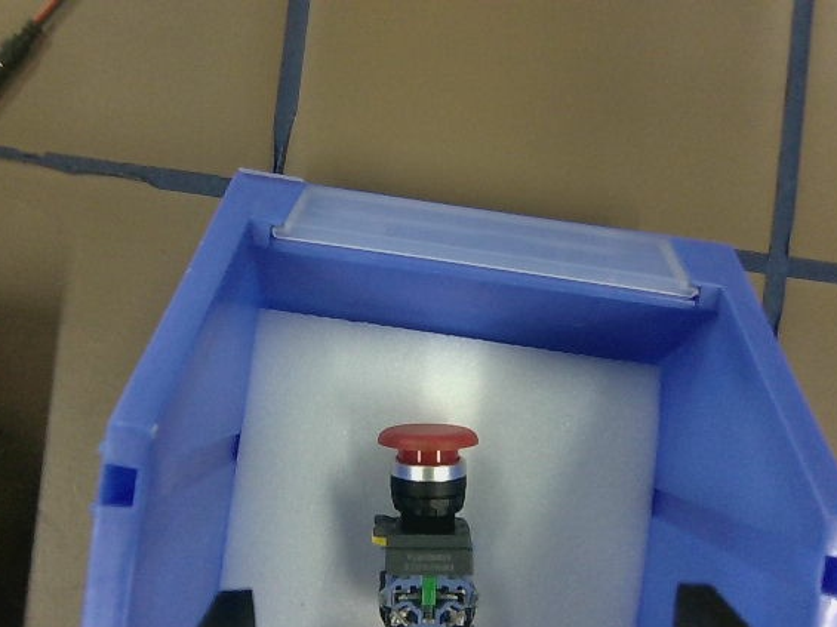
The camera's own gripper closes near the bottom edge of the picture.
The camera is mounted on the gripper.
[request] Project the fingertip-to-red-capped button near (425, 519) vector onto the approach axis: how long is it? Reply in plain English.
[reply] 9.0 centimeters from the fingertips.
[request] Is the red-capped button near (425, 519) left or right of the gripper, and by how much? Reply in plain English.
[reply] Estimate: 0.6 centimeters left.
